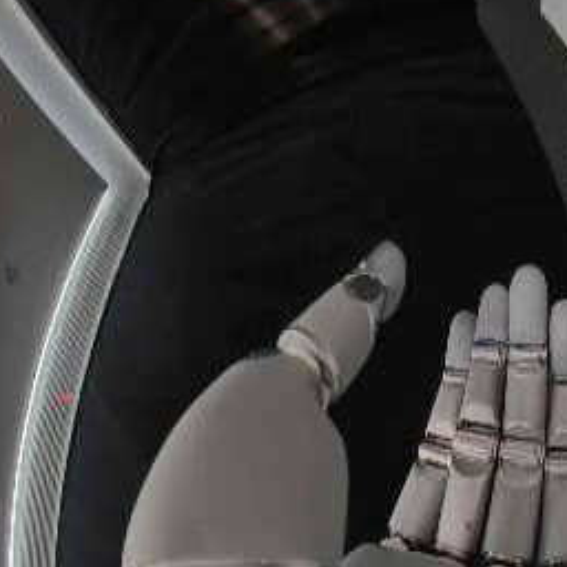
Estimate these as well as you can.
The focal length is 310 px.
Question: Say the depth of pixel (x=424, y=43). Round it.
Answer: 3 feet.

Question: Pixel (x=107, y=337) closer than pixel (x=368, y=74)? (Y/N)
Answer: N.

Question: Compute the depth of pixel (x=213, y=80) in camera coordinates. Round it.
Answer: 4 feet.

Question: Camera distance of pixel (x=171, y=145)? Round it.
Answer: 5 feet.

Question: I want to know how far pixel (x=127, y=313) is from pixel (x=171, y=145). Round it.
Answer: 2 feet.

